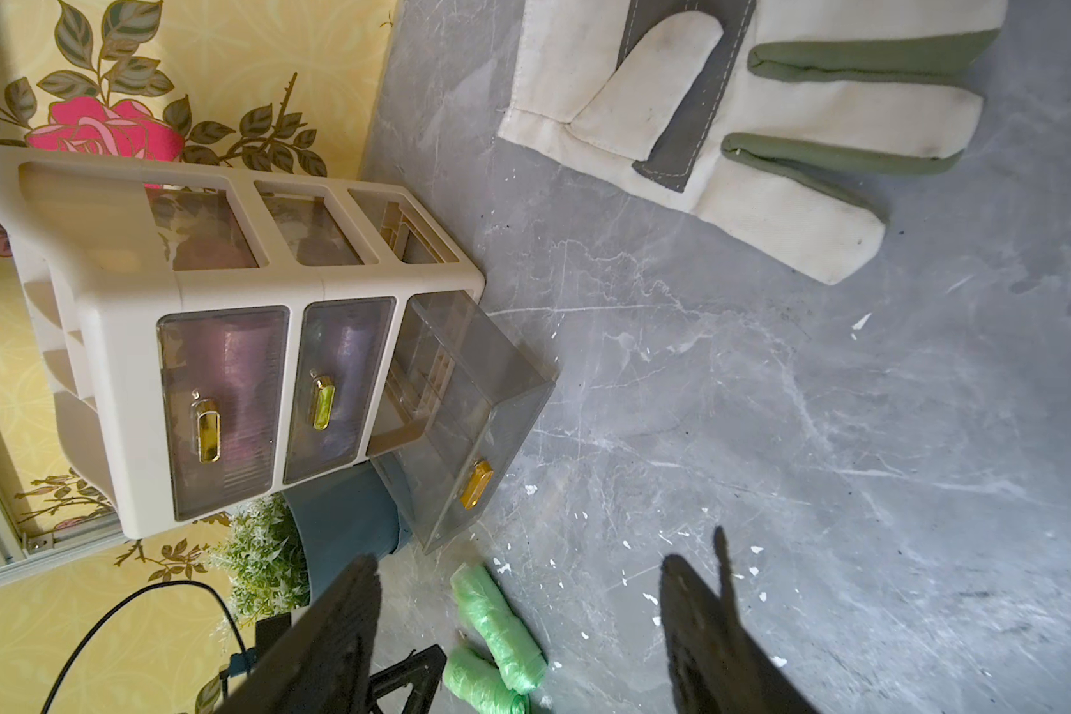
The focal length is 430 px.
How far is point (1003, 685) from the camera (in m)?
0.179
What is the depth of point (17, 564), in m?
0.662
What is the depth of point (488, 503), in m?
0.422
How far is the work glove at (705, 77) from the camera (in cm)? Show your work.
Real span ≈ 25.3 cm
Edge pixels: (521, 41), (975, 130)
Apparent span = sqrt((975 - 521)^2 + (130 - 41)^2) = 463 px
Depth = focal length * real span / apparent span = 430 * 25.3 / 463 = 23.5 cm
